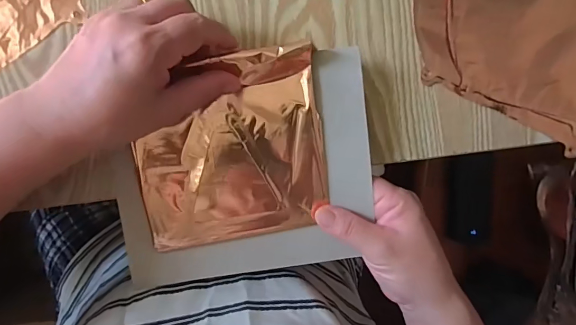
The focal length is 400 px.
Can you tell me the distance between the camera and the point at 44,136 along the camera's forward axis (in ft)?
0.73

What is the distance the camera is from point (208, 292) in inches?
12.23

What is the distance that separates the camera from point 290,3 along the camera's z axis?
0.31 m

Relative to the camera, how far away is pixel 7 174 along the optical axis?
230mm

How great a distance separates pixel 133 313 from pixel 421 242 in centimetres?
21.6

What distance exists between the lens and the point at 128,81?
0.23 meters

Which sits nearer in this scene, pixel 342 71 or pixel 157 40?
pixel 157 40

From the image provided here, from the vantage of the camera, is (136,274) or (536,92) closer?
(136,274)

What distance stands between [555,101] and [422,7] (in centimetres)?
15.4

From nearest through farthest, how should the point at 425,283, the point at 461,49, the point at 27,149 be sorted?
the point at 27,149, the point at 425,283, the point at 461,49

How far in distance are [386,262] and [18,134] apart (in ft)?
0.82

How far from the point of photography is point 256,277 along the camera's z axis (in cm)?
32.6

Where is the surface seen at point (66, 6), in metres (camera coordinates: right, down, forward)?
(-0.158, -0.112, 0.283)

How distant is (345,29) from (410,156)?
0.382 ft

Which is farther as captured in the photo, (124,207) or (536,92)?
(536,92)

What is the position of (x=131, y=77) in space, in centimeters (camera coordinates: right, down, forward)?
(-8.9, -4.8, 22.5)

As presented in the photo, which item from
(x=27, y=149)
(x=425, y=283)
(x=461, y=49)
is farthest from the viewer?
(x=461, y=49)

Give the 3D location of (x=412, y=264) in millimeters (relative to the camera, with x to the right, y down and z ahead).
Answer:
(91, 74, 286)

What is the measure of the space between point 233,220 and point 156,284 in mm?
77

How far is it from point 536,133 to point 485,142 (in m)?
0.05

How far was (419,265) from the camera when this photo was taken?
0.29 metres

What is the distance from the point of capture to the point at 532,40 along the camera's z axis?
345 millimetres

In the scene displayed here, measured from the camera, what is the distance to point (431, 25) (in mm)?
326
